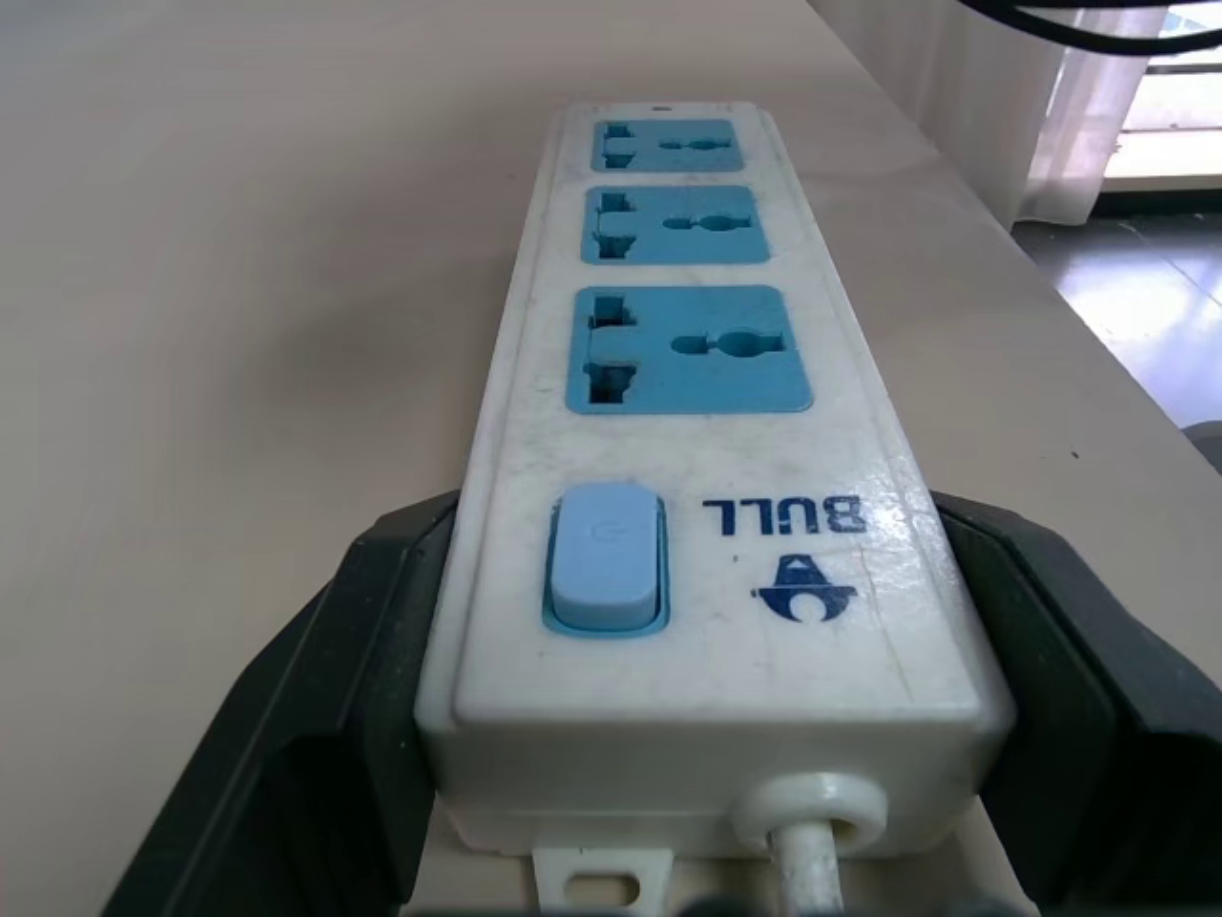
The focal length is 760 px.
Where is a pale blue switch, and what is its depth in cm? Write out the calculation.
Position in the image: (604, 549)
Edges: (552, 557), (657, 557)
Span in pixels = 657 − 552 = 105 px
Real span ≈ 1.0 cm
Distance from the camera = focal length × real span / span in pixels = 760 × 1.0 / 105 = 7.2 cm
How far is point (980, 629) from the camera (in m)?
0.07
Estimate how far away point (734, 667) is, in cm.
7.0
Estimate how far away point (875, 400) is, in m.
0.10
